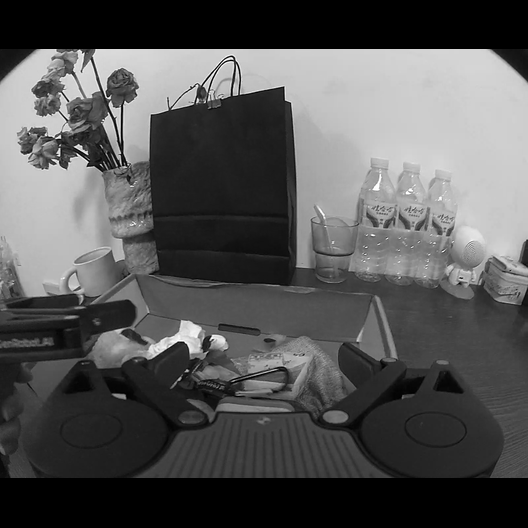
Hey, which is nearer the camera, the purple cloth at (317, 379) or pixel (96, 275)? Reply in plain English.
The purple cloth at (317, 379) is in front.
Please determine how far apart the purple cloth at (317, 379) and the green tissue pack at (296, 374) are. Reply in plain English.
Somewhere around 3 cm.
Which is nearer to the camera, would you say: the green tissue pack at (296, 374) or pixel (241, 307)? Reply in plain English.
The green tissue pack at (296, 374), it seems.
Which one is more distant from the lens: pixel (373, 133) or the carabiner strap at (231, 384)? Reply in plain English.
Farther: pixel (373, 133)
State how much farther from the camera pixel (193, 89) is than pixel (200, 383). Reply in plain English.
It's 16 cm deeper.
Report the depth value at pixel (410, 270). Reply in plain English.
Roughly 41 cm from the viewpoint.
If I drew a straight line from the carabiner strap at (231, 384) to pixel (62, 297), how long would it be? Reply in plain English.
Best guess: 19 cm.
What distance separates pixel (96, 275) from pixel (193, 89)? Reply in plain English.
Around 42 cm, point to point.
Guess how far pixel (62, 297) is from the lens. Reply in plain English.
Roughly 18 cm from the viewpoint.
